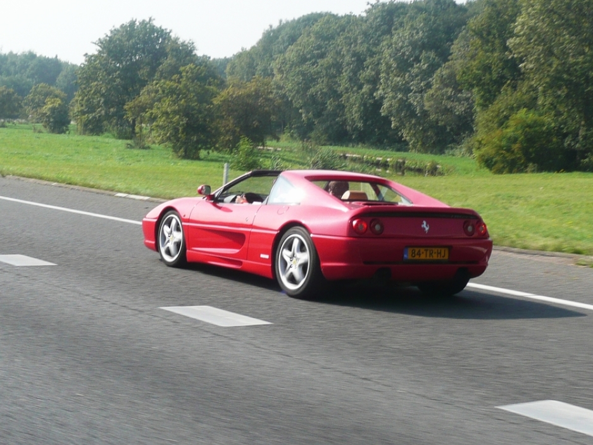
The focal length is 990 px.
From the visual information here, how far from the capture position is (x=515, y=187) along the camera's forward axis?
32.6 m

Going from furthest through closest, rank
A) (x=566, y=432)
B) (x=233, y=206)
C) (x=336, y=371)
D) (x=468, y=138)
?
(x=468, y=138) → (x=233, y=206) → (x=336, y=371) → (x=566, y=432)

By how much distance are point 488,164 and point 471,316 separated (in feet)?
155

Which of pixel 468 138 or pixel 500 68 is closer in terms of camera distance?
pixel 500 68

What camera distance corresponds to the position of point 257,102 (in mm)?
77275

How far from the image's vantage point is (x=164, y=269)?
35.1 feet

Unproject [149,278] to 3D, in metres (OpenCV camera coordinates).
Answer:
(-1.49, 0.57, 9.93)

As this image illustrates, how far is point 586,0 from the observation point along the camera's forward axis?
48.8 metres

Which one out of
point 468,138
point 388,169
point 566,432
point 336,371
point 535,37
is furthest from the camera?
point 468,138

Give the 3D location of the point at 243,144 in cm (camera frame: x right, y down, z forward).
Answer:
(-255, -373, 4728)

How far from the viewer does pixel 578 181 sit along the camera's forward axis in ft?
121

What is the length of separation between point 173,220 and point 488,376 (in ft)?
18.4

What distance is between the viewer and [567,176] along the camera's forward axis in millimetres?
42698

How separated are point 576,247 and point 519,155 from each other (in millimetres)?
39744

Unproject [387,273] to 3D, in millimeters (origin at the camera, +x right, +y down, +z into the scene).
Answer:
(802, 446, 8690)

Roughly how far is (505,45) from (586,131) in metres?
14.4

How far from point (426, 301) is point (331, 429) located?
458cm

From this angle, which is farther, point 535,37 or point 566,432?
point 535,37

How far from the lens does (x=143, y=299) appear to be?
8.62 metres

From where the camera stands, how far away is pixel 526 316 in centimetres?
839

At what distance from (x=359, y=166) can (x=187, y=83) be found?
28.5 metres

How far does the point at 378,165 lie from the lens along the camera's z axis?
6573 centimetres

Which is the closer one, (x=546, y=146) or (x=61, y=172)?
(x=61, y=172)
